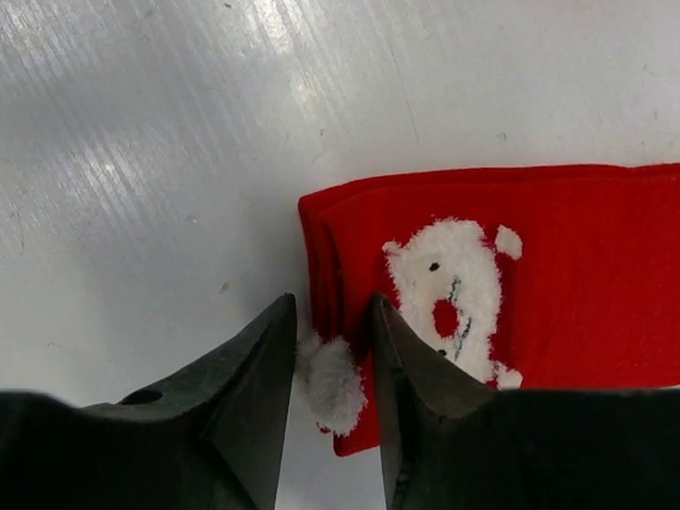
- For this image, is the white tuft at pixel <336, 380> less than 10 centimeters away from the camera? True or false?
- False.
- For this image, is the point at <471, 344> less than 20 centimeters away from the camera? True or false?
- True.
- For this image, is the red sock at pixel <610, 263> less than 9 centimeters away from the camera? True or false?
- False.
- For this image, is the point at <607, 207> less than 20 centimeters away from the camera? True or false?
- True.
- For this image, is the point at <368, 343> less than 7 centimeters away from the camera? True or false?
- False.
